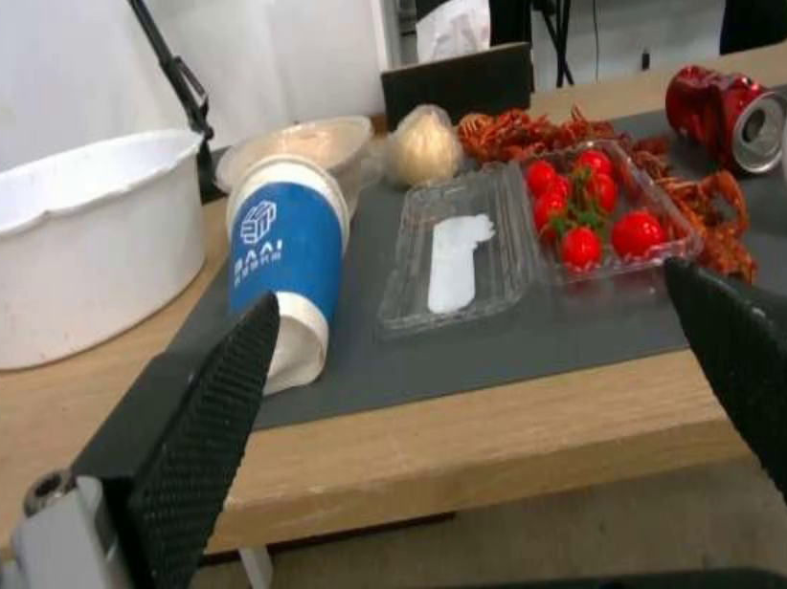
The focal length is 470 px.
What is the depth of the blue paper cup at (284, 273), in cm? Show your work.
Real size: about 7.1 cm
Endpoints: (230, 275), (341, 271)
Size in pixels = sqrt((341 - 230)^2 + (275 - 271)^2) = 111 px
Distance from the camera = focal length * real size / size in pixels = 470 * 7.1 / 111 = 30.1 cm
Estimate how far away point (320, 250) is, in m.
0.310
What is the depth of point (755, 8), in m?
1.741
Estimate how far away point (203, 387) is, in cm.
8.5
